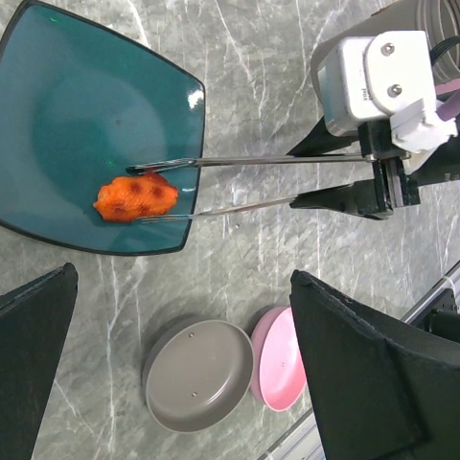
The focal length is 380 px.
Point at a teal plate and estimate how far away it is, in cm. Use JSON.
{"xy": [81, 104], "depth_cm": 30.5}
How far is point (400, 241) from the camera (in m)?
0.61
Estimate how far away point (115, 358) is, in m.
0.33
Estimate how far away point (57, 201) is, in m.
0.29
